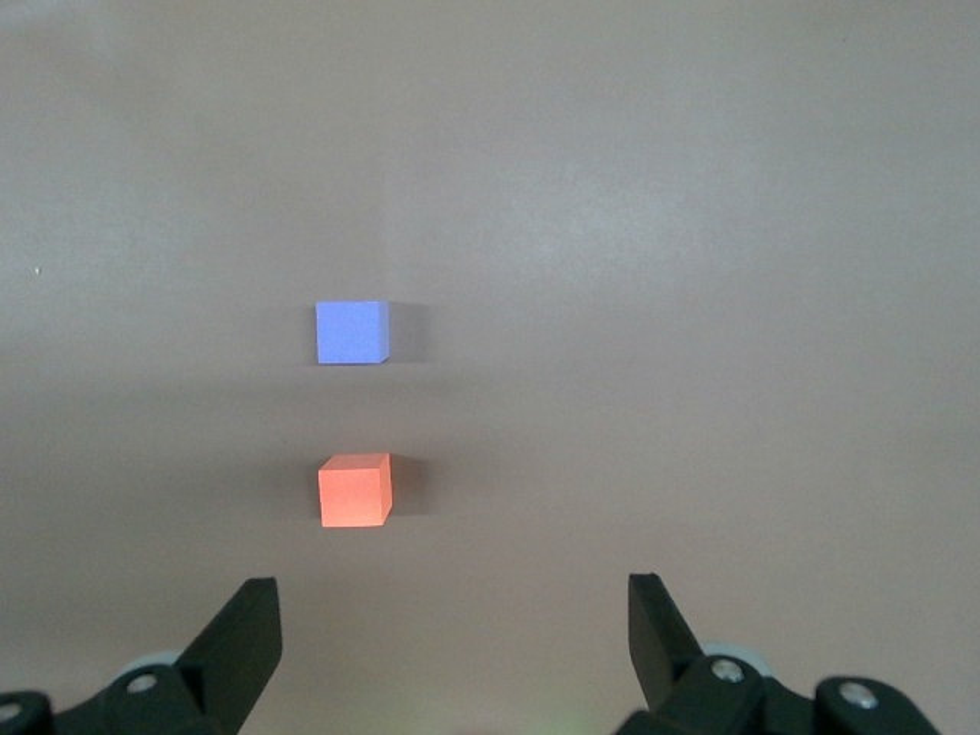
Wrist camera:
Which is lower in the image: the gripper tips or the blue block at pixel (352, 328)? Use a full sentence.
In the image, the gripper tips appear lower than the blue block at pixel (352, 328).
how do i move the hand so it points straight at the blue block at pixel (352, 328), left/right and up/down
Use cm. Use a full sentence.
The sideways and vertical offset from the gripper's axis to the blue block at pixel (352, 328) is 12.0 cm to the left and 5.2 cm up.
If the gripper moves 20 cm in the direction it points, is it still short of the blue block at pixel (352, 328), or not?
yes
